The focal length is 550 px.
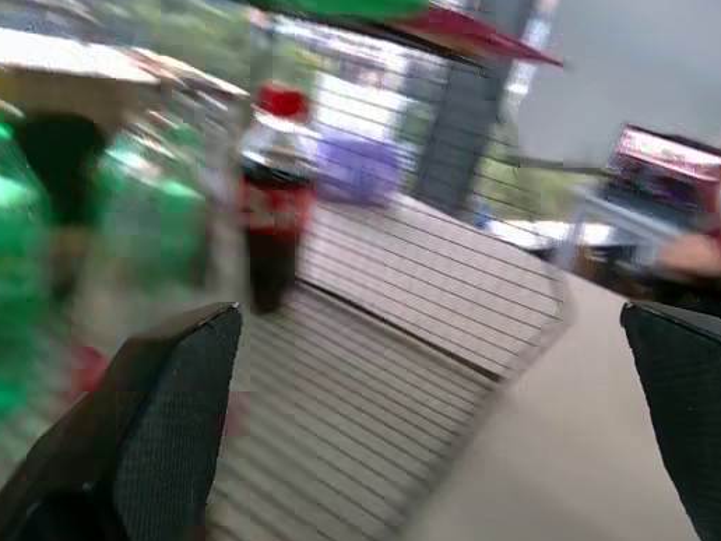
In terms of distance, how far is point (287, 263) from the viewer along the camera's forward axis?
1.272 ft

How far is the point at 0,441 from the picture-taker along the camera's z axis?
0.237 metres

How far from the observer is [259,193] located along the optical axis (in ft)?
1.186

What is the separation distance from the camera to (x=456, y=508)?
0.263m

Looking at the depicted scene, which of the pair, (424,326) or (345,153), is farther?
(345,153)

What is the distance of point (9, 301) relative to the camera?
211mm

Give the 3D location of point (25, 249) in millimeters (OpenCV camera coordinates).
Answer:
(-125, -8, 210)

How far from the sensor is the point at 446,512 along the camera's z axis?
10.24 inches

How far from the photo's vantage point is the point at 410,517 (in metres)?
0.252

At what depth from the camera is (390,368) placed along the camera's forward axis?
363mm

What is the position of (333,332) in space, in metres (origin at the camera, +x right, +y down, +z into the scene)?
(-0.019, 0.043, 0.389)

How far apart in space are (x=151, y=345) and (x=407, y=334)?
0.338 m

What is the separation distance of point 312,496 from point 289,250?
179 millimetres

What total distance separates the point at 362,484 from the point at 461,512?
0.163ft

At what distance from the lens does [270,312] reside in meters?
0.392

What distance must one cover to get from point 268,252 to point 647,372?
0.311 m

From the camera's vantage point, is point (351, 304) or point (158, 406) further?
point (351, 304)

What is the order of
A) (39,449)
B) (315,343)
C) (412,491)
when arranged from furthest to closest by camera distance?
(315,343), (412,491), (39,449)

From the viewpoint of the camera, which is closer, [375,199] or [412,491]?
[412,491]

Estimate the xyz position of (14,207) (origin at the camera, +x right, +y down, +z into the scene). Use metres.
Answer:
(-0.126, -0.023, 0.205)

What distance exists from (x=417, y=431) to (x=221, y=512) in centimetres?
12.0

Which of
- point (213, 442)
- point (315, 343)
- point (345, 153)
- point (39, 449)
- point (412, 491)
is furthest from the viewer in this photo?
point (345, 153)
